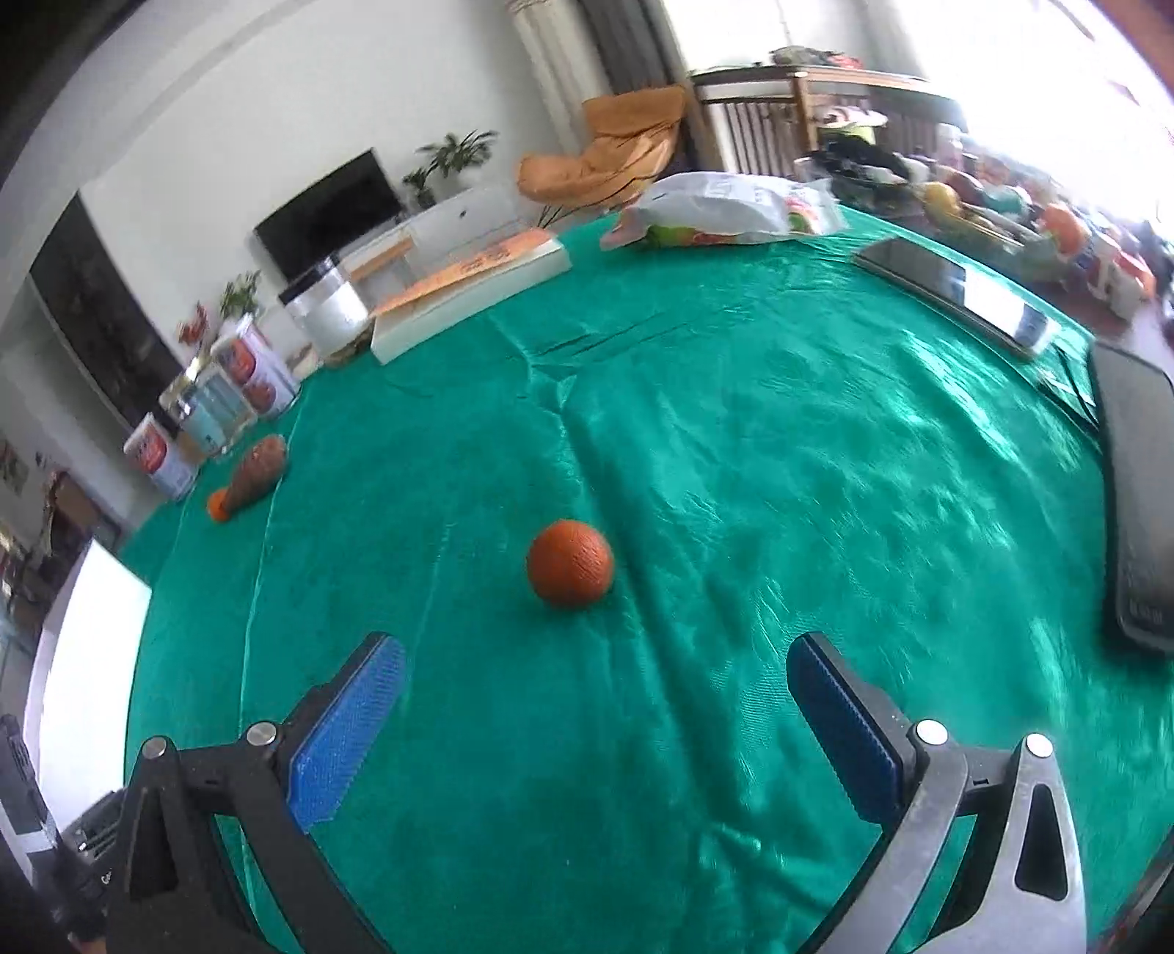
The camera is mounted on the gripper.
width of the round red-brown fruit in scene (inches) = 1.3
the round red-brown fruit depth (inches) = 6.2
